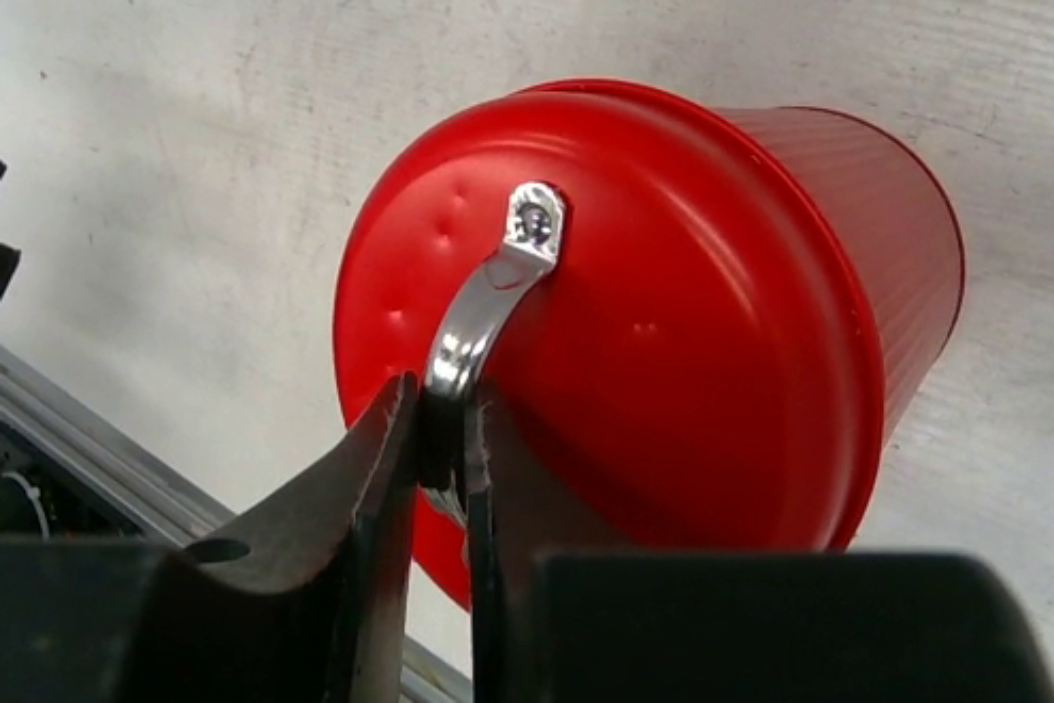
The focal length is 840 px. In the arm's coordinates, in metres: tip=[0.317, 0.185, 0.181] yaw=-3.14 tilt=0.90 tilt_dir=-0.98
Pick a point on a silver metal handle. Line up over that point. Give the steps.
Silver metal handle: pixel (501, 290)
Where the gripper would land: (748, 283)
Offset right in the picture ≈ 0.014 m, ignoring height (the point only appears left of the landing spot because of the viewpoint)
Offset up in the picture ≈ 0.021 m
Picture right, in the arm's axes = (cos(yaw), sin(yaw)) = (cos(-3.14), sin(-3.14)) = (-1.000, -0.002)
Picture up, in the arm's axes = (-sin(yaw), cos(yaw)) = (0.002, -1.000)
Move = offset right × picture right + offset up × picture up = 0.014 × (-1.000, -0.002) + 0.021 × (0.002, -1.000) = (-0.014, -0.021) m
New position = tip + move = (0.317, 0.185) + (-0.014, -0.021) = (0.303, 0.164) m
Length of the move = √((-0.014)² + (-0.021)²) = 0.025 m
Already lined up (within 0.02 m)? 0.025 ≥ 0.02, so no
